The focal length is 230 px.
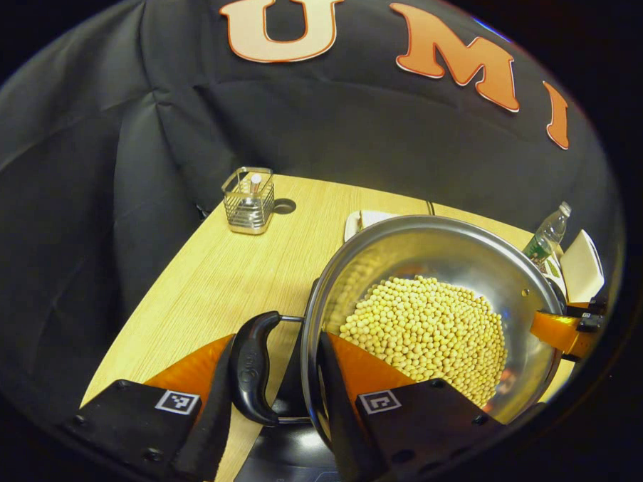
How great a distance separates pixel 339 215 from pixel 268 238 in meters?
0.178

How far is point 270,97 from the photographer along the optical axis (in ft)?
1.473

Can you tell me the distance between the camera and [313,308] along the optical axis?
145mm

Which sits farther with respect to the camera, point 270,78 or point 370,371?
point 270,78

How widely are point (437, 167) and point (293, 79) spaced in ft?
1.425

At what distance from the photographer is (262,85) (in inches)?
16.58

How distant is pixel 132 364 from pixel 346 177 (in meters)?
0.676

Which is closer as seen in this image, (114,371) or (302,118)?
(114,371)

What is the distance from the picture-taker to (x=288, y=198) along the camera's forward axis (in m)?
0.553

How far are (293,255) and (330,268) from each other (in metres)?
0.258

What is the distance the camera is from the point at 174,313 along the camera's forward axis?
0.293 meters

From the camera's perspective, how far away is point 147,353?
231 millimetres

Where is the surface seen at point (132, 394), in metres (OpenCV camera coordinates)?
(-0.073, 0.075, 0.048)

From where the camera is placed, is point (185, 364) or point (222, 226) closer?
point (185, 364)

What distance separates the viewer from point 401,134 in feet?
1.582

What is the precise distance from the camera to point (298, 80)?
1.346 feet

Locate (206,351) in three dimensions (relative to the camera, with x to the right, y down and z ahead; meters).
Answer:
(-0.067, 0.078, 0.111)
